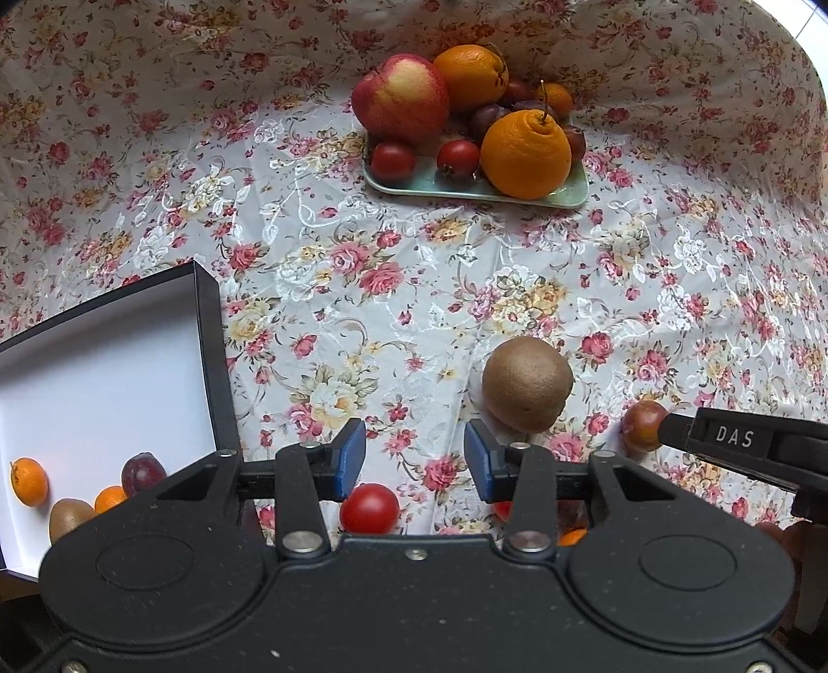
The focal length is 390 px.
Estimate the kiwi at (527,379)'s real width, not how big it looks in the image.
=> 5 cm
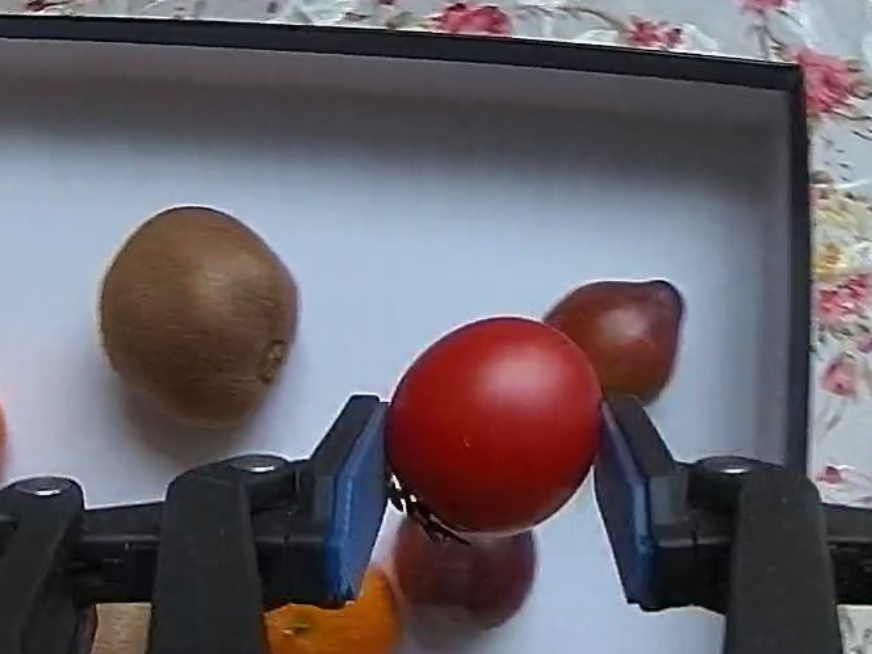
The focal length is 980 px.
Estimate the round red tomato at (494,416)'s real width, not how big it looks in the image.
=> 3 cm
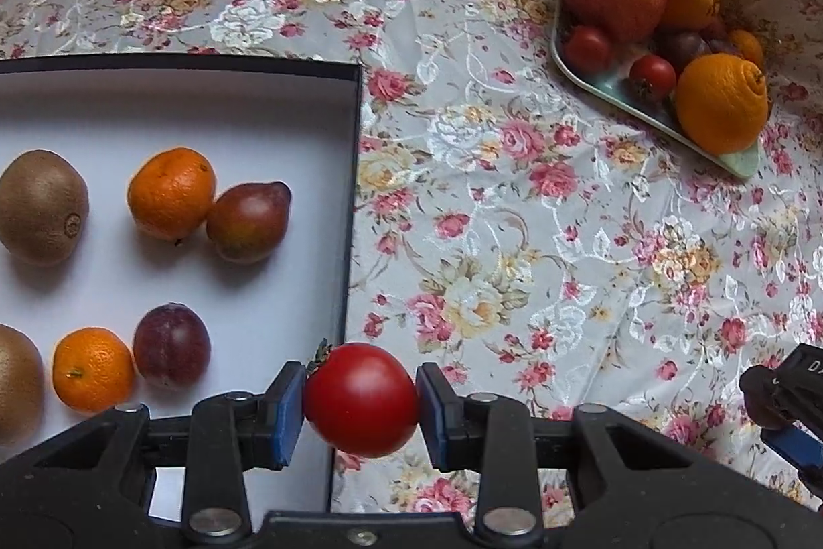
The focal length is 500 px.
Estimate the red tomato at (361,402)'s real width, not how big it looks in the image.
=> 3 cm
